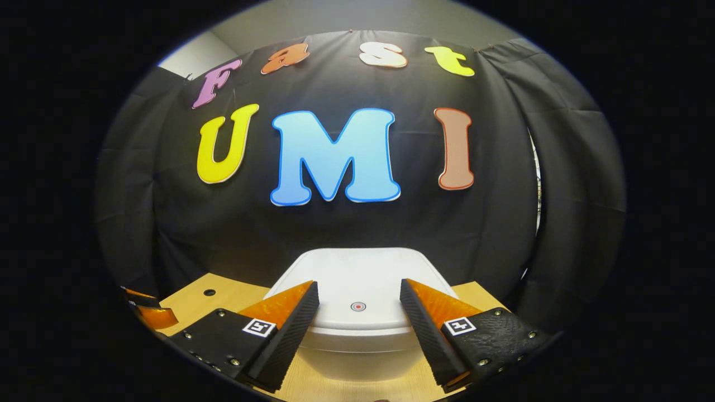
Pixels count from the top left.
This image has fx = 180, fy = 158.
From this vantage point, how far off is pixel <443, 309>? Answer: 8.6 cm
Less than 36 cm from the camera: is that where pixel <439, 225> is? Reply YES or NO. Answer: NO
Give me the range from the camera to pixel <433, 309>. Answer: 8.9 cm
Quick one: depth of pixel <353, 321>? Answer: 11.8 cm
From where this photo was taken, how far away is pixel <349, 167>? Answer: 43.9 cm
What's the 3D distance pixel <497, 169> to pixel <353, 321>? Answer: 63.7 cm
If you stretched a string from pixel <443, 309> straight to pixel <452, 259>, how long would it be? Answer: 51.4 cm
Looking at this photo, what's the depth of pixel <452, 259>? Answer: 51.3 cm
